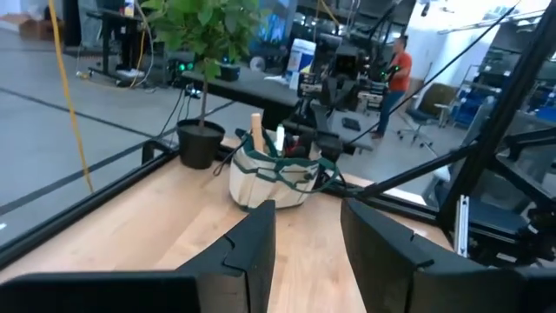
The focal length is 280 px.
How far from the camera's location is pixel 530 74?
0.577m

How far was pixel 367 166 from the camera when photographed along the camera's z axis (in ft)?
10.974

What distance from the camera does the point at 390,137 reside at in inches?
190.17

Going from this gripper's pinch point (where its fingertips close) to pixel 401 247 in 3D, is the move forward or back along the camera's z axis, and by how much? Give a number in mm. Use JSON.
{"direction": "back", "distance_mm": 43}

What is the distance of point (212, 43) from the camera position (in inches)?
21.92

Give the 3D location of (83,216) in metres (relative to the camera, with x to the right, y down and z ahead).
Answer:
(-0.328, 0.096, 0.464)

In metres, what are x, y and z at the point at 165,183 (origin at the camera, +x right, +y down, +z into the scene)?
(-0.252, 0.051, 0.615)

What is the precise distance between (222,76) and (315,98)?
611 millimetres

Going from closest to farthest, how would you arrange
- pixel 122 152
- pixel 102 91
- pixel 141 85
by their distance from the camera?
pixel 122 152
pixel 102 91
pixel 141 85

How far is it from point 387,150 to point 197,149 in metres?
3.833

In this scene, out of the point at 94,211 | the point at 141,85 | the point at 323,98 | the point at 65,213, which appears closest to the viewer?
the point at 65,213

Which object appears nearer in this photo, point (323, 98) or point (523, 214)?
point (323, 98)

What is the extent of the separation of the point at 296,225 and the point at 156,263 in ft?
0.921

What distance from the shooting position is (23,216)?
1.513m

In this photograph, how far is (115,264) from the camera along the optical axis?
1.300ft

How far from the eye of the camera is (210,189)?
0.637 metres

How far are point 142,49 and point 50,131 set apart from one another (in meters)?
2.415

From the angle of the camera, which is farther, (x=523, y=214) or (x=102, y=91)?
(x=102, y=91)

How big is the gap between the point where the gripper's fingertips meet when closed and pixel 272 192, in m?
0.463

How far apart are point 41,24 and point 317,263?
19.428 feet

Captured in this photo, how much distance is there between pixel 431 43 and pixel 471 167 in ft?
16.412

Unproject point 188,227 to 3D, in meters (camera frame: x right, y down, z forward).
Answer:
(-0.166, 0.122, 0.505)

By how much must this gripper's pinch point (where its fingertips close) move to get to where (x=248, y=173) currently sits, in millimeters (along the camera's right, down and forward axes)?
(-70, 8, 428)

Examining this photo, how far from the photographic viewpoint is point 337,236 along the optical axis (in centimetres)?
59.0

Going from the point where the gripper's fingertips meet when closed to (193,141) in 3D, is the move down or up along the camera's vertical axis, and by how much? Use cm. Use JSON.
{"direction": "up", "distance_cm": 6.2}

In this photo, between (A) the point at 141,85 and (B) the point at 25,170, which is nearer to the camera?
(B) the point at 25,170

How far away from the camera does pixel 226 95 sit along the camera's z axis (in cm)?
108.4
